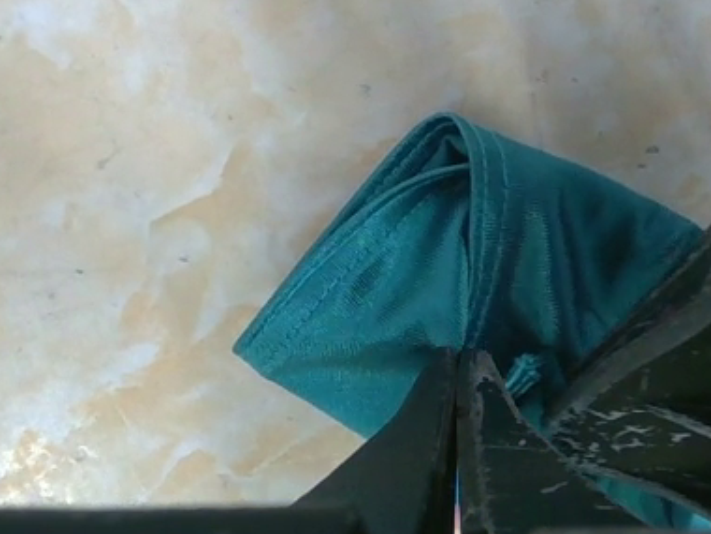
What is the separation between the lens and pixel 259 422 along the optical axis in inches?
7.57

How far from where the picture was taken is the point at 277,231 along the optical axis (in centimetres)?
19.2

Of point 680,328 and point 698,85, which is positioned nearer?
point 680,328

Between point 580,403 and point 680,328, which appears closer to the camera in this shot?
point 680,328

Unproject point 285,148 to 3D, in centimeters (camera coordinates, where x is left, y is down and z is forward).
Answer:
(1.6, -2.7, 19.2)

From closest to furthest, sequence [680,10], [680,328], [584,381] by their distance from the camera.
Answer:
[680,328], [584,381], [680,10]

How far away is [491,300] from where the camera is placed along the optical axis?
0.501 ft

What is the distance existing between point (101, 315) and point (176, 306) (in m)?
0.017

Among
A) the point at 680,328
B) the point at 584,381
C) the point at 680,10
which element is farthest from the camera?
the point at 680,10

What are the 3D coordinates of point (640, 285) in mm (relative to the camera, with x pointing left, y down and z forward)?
(-63, 4, 172)

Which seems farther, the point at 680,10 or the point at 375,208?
the point at 680,10

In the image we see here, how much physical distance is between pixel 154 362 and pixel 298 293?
5.4cm

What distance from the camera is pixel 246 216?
0.630 feet

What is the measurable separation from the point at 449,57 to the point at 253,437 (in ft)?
0.329

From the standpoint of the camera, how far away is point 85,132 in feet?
0.632

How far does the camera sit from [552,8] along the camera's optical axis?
0.190 m

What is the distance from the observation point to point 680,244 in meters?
0.173

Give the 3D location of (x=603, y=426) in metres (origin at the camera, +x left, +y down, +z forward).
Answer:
(-0.046, 0.030, 0.146)

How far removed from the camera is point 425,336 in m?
0.151

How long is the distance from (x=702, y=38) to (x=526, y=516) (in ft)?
0.512

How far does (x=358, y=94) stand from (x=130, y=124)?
52 mm

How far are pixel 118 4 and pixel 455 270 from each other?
0.103m

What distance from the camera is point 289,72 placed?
192mm
